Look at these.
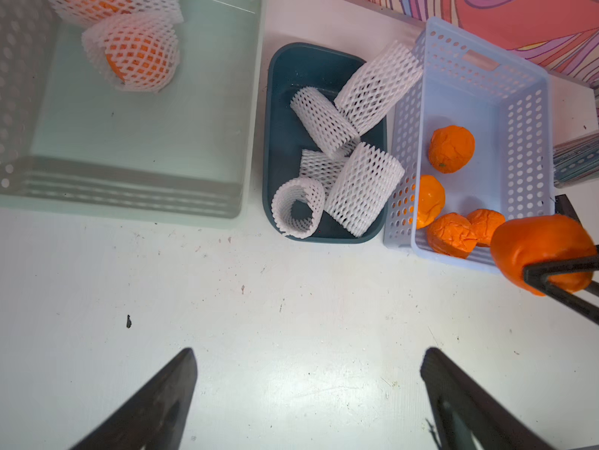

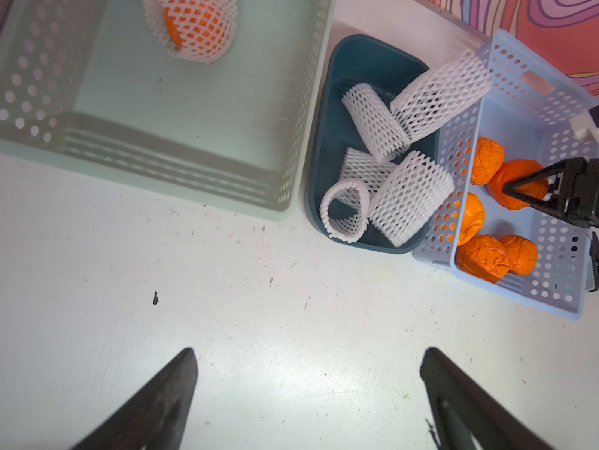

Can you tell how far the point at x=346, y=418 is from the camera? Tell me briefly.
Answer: It's about 33.9 cm away.
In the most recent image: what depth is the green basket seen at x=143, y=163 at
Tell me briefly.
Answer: It's about 29.4 cm away.
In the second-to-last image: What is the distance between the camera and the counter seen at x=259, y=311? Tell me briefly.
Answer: Roughly 33.4 cm from the viewpoint.
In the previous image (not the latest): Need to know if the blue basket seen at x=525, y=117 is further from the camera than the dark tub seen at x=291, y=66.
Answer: Yes.
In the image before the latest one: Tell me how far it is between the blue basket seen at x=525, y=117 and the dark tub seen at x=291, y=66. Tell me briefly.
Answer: ~43.3 cm
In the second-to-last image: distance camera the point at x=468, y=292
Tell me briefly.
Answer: About 41.3 cm.
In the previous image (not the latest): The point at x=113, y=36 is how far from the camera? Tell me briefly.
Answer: I'd say 26.8 cm.
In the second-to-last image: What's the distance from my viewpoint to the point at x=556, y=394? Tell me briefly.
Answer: Approximately 42.8 cm.
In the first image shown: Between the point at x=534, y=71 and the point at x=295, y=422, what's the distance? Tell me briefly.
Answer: Straight line: 63.8 cm.
